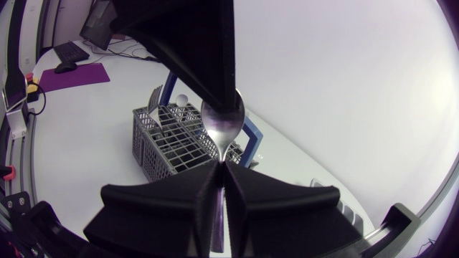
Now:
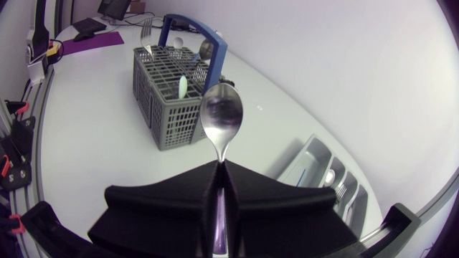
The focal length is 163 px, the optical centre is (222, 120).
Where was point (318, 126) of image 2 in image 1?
[312, 162]
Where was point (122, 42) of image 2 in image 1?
[108, 80]
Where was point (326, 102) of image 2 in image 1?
[319, 138]
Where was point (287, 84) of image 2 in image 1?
[279, 123]
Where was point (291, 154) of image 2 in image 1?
hidden
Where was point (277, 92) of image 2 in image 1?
[271, 132]
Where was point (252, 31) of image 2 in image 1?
[243, 67]
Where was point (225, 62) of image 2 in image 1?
hidden
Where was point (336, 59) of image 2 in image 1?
[329, 97]
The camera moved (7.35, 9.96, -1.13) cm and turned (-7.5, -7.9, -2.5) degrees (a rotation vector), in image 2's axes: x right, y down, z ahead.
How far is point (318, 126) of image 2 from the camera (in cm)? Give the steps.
Same point in image 1: (312, 162)
Lens distortion: too large to triangulate
Depth ≈ 59.2 cm
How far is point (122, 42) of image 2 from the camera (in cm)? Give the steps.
Same point in image 1: (108, 80)
Lens distortion: too large to triangulate
Depth ≈ 58.9 cm
